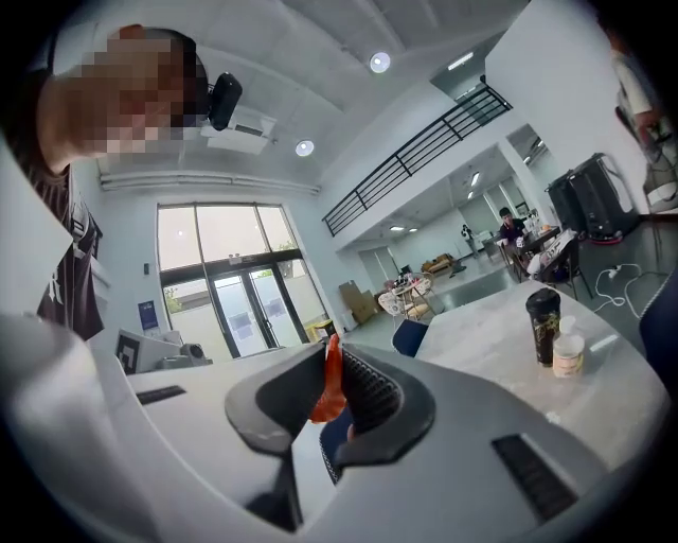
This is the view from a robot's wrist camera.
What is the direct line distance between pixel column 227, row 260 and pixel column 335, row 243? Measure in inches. 130.7 inches
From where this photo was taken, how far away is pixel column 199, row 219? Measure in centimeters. 300.7 centimeters
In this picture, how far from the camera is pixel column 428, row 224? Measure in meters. 7.237 meters
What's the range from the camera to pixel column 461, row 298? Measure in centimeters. 278.2 centimeters
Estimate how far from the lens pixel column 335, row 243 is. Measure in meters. 5.361 meters
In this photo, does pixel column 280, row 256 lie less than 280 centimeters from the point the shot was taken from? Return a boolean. false
